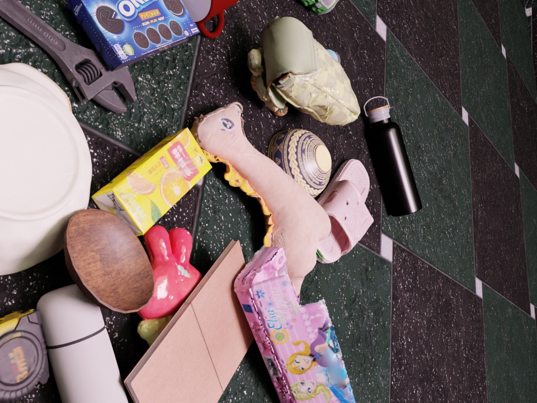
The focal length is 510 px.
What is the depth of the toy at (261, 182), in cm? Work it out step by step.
Edge pixels: (214, 109), (316, 262)
Real size across the view: about 24.1 cm
Size in the image = sqrt((316 - 214)^2 + (262 - 109)^2) = 184 px
Distance = focal length * real size / size in the image = 510 * 24.1 / 184 = 66.8 cm
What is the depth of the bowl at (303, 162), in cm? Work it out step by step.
Edge pixels: (273, 135), (327, 184)
Real size across the view: about 10.9 cm
Size in the image = sqrt((327 - 273)^2 + (184 - 135)^2) = 73 px
Distance = focal length * real size / size in the image = 510 * 10.9 / 73 = 76.2 cm
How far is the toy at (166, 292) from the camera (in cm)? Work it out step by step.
Edge pixels: (160, 225), (150, 345)
Real size across the view: about 12.7 cm
Size in the image = sqrt((160 - 150)^2 + (345 - 225)^2) = 120 px
Distance = focal length * real size / size in the image = 510 * 12.7 / 120 = 54.0 cm
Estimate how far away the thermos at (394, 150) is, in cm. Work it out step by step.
Edge pixels: (372, 97), (406, 214)
Real size across the view: about 23.6 cm
Size in the image = sqrt((406 - 372)^2 + (214 - 97)^2) = 122 px
Distance = focal length * real size / size in the image = 510 * 23.6 / 122 = 98.7 cm
